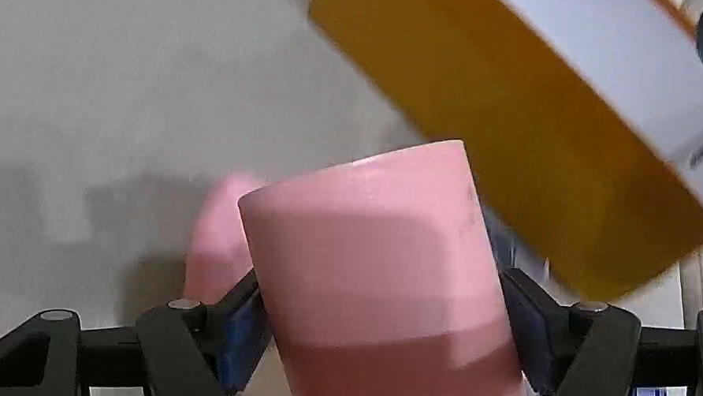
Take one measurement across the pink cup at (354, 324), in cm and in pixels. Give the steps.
Physical span ≈ 4.9 cm
Opposite edges: (276, 344), (501, 288)
Apparent span = sqrt((501 - 276)^2 + (344 - 288)^2) = 232 px
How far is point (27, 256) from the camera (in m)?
0.254
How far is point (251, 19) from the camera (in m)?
0.401
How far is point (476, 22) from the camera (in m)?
0.335
